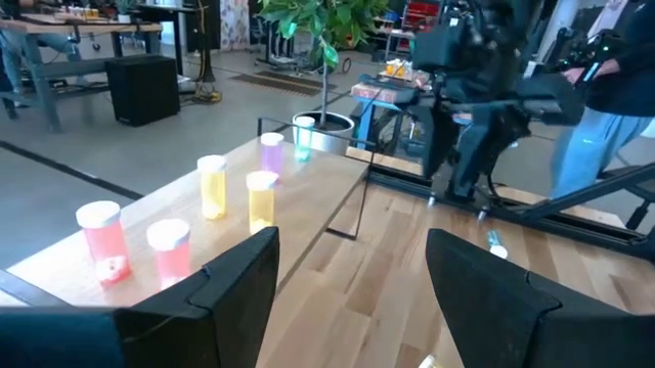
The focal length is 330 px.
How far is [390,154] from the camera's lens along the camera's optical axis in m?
2.58

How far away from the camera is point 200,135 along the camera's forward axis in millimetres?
3096

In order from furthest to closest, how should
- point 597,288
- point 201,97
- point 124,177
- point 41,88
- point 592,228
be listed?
point 201,97, point 41,88, point 124,177, point 592,228, point 597,288

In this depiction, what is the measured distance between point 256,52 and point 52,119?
13.019ft

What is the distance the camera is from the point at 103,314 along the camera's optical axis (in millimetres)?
35

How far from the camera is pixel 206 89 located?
13.469ft

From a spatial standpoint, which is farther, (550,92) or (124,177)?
(124,177)

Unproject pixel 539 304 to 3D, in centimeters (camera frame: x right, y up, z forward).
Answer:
(3.9, -2.2, 6.1)

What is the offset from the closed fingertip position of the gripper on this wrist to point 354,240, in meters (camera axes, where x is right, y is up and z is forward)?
(0.034, -0.075, 0.472)

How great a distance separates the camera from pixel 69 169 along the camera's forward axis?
7.619ft

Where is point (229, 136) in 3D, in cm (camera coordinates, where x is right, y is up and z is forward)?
(-94.9, 47.9, 315.0)

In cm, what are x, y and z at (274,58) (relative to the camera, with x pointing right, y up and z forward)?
(-95.5, 223.3, 576.5)

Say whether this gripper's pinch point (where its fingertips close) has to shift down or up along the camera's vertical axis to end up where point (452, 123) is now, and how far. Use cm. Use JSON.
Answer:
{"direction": "up", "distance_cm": 8.7}

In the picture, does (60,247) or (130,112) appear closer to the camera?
(60,247)

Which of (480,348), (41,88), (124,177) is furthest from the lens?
(41,88)

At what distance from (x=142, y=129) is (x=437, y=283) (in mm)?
3495

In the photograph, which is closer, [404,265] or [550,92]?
[550,92]

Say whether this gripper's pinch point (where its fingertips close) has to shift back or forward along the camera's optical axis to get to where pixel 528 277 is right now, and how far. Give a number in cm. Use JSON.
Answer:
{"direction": "back", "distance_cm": 3.8}

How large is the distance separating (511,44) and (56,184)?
2681mm

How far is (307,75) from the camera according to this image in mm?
5555

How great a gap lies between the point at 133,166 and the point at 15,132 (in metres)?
1.20

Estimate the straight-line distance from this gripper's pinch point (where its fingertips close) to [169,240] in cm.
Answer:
16.2

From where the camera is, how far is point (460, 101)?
1.078ft

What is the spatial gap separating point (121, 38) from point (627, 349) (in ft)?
15.19

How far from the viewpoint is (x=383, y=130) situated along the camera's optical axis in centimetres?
256.7

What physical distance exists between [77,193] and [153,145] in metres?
0.82

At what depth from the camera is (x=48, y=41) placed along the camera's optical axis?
2.83m
